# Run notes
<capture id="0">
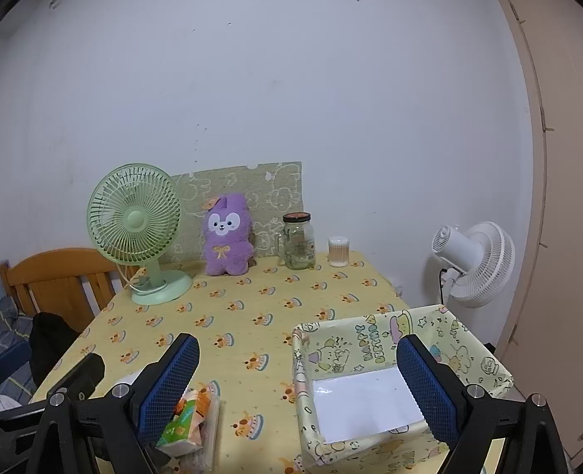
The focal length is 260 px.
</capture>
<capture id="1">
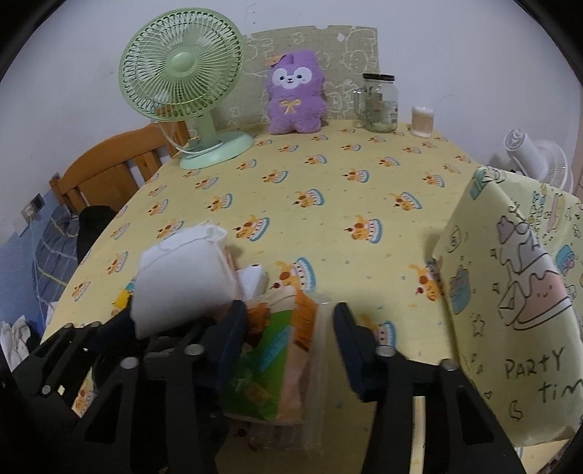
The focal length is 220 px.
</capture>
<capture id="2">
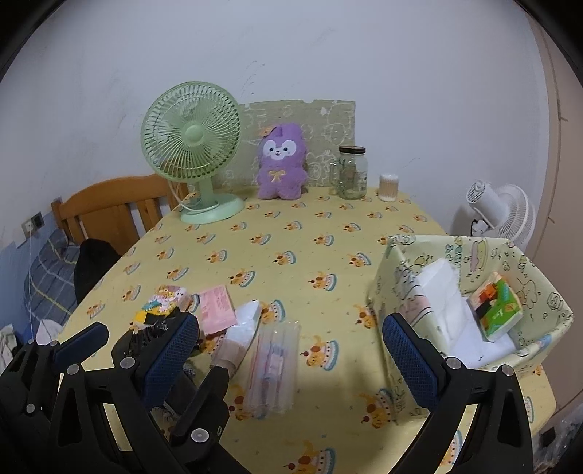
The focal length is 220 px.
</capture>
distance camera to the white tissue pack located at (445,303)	6.7 in
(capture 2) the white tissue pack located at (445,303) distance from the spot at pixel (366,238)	9.6 in
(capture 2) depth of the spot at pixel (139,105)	20.9 in
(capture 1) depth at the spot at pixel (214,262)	5.5 in
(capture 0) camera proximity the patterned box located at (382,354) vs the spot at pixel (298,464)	the spot at pixel (298,464)
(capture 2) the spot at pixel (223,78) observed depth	20.1 in
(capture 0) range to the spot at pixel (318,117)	27.4 in
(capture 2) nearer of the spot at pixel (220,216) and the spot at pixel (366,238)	the spot at pixel (366,238)
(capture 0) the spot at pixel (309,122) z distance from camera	27.6 in
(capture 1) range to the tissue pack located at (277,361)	3.5 in
